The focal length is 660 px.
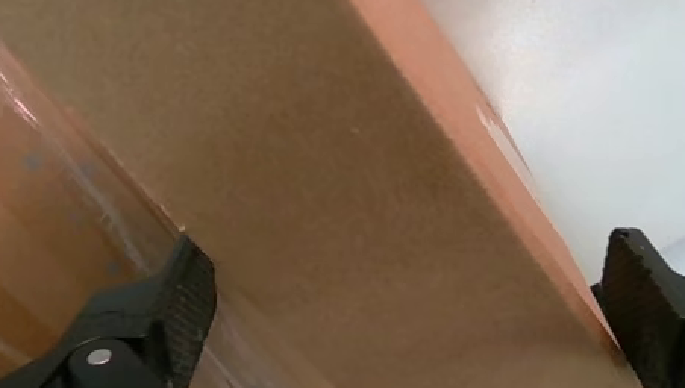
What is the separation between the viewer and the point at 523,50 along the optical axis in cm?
31.5

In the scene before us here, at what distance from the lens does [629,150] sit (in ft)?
1.109

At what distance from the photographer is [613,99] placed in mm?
325

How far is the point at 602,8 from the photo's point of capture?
1.001 ft

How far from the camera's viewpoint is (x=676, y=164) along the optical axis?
0.341 m

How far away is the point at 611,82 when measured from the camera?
32.1 centimetres

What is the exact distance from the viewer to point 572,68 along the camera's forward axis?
31.9 cm
